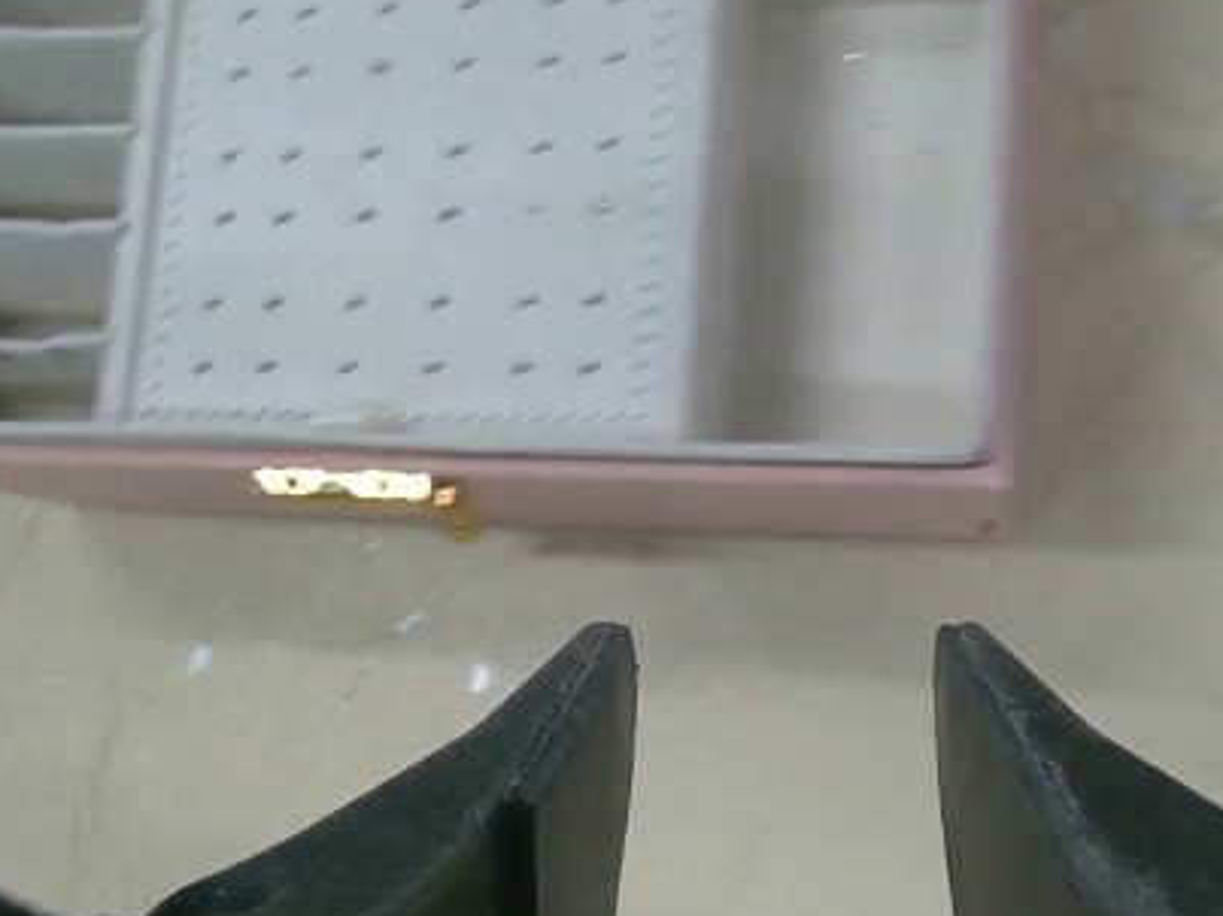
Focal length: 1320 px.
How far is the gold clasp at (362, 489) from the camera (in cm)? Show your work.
Actual size ~ 3.6 cm
Endpoints: (265, 467), (472, 514)
Size in the image = sqrt((472 - 265)**2 + (514 - 467)**2) = 212 px
Distance = focal length * actual size / size in the image = 1320 * 3.6 / 212 = 22.4 cm
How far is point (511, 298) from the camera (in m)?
0.228
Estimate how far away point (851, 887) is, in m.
0.279
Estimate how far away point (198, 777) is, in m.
0.308
